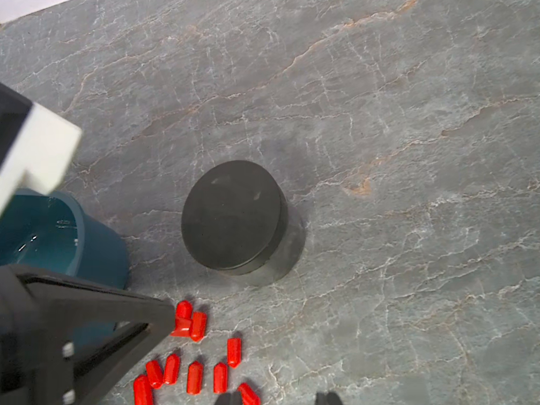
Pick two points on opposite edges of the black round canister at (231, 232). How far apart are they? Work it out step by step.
Physical span ~ 6.6 cm
Edge pixels: (194, 258), (284, 196)
Span in pixels = sqrt((284 - 194)**2 + (258 - 196)**2) = 109 px
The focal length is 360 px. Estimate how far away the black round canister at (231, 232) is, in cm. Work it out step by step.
Depth = focal length * physical span / span in pixels = 360 * 6.6 / 109 = 21.8 cm
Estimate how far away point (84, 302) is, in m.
0.161
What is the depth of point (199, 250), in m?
0.224
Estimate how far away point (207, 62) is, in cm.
36.2
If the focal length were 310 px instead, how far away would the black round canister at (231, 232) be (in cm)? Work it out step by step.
Depth = focal length * physical span / span in pixels = 310 * 6.6 / 109 = 18.8 cm
